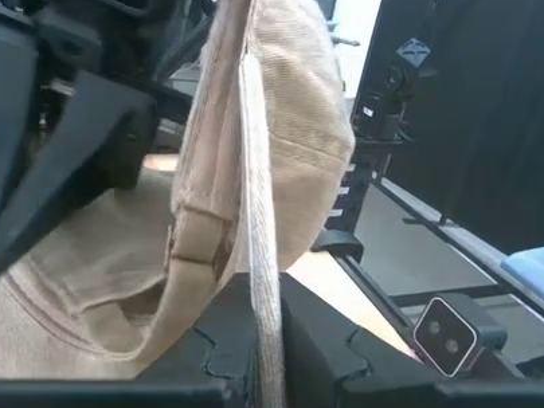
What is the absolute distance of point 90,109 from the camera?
0.147 metres

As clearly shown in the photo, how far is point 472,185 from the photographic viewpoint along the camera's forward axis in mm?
2251

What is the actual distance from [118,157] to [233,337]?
12.1cm

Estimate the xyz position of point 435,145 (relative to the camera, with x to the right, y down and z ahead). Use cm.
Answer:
(86.0, -30.8, 242.1)

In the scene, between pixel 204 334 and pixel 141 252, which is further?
pixel 141 252

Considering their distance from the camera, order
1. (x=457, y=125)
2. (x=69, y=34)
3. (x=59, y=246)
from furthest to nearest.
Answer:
(x=457, y=125) → (x=59, y=246) → (x=69, y=34)

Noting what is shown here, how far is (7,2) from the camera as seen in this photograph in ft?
0.500

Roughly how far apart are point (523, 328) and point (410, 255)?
530 millimetres

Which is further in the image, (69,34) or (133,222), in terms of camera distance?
(133,222)

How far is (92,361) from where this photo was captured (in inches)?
6.11

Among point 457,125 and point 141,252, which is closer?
point 141,252

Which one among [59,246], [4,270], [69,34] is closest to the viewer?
[4,270]

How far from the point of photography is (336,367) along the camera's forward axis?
0.063m

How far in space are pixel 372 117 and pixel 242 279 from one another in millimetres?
680

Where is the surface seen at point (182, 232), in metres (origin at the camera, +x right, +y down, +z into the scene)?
(-0.029, 0.009, 0.135)

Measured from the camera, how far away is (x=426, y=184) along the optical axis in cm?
251.6

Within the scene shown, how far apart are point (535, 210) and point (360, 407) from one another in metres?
2.208

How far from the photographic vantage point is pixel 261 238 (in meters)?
0.091

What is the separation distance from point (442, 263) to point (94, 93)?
2.130 m

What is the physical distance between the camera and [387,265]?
1.991 m

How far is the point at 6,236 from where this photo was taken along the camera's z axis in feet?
0.422

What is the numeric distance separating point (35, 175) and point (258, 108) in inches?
3.31

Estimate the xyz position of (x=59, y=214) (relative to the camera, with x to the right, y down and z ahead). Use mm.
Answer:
(-75, 4, 147)
